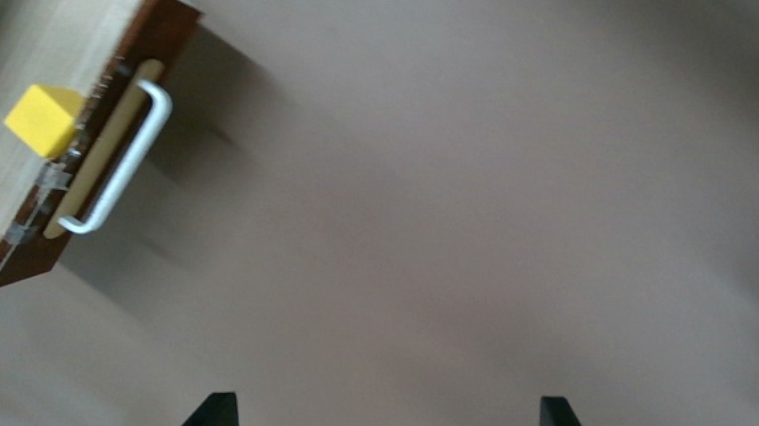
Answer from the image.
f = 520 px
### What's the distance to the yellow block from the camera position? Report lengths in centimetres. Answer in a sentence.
The camera's distance to the yellow block comes out to 46.0 cm.

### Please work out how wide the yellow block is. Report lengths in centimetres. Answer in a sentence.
Side to side, the width of the yellow block is about 5.6 cm.

